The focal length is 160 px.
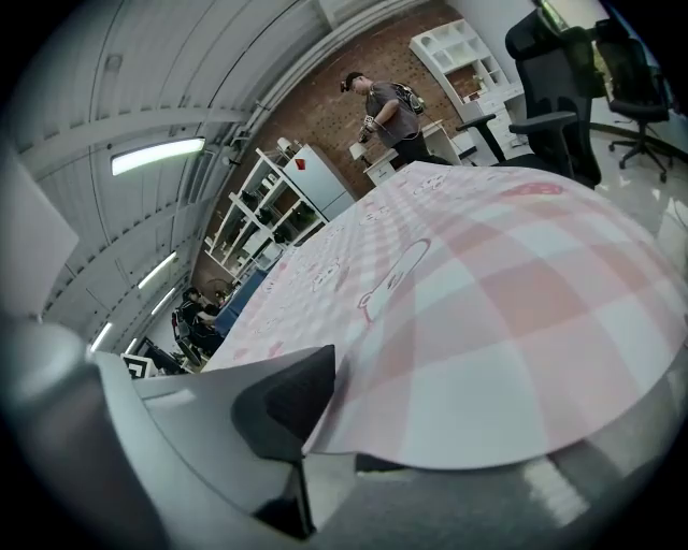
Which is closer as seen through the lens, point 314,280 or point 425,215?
point 425,215

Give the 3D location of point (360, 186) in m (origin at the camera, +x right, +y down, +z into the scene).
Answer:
(0.280, -1.422, 2.576)

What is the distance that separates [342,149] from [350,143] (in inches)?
6.71

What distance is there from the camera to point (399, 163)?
2.138 metres

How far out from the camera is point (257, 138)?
7.143ft

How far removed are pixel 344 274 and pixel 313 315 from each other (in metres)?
0.084

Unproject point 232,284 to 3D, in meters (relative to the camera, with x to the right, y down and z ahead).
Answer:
(-3.271, 0.426, 4.201)

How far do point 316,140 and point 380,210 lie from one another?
2684 mm

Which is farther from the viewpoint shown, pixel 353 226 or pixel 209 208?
pixel 209 208

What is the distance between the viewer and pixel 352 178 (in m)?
2.519

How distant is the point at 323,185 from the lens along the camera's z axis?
6.871 feet

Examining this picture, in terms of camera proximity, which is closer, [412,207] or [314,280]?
[412,207]

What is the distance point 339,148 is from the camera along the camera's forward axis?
2228mm

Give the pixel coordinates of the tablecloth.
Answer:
[505,323]

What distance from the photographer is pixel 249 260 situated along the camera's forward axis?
3.287 metres

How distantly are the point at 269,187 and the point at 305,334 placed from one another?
2.629m

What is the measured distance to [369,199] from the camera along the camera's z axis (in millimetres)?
543

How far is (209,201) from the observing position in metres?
2.995
